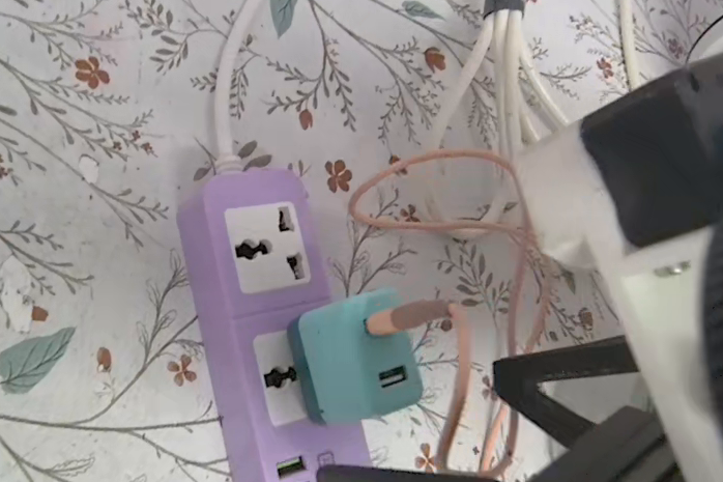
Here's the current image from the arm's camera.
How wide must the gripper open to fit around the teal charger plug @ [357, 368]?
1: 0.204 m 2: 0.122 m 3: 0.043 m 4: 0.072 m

3

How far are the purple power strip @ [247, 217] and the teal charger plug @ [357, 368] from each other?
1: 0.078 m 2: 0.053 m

1

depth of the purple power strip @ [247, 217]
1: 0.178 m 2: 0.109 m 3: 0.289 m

3

